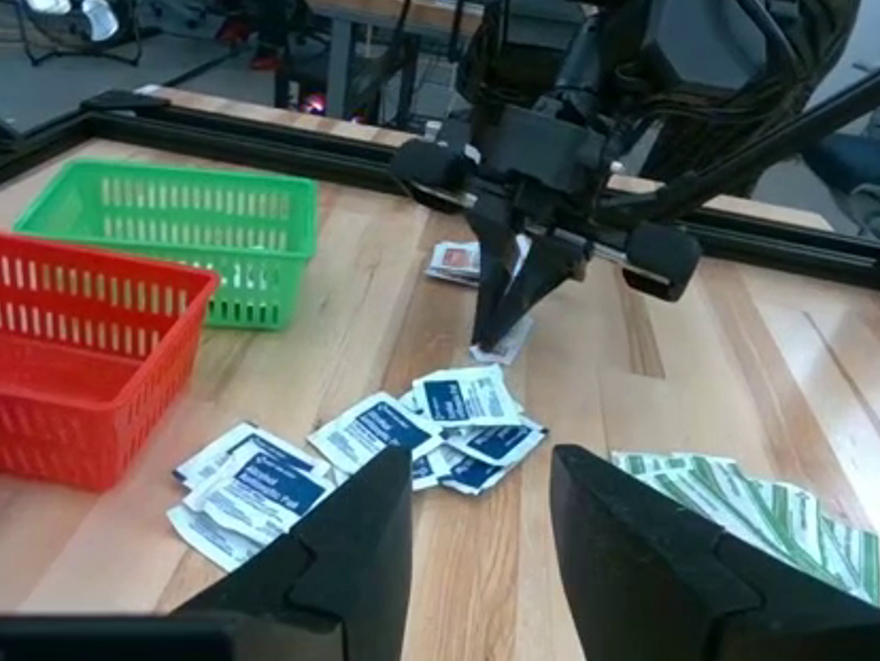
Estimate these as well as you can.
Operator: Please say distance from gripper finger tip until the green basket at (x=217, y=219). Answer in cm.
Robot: I estimate 39.6 cm.
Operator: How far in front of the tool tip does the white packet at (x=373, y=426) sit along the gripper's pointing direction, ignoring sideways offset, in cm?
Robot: 21.2 cm ahead.
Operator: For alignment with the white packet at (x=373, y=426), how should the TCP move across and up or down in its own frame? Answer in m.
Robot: Move 0.036 m left and 0.091 m down.
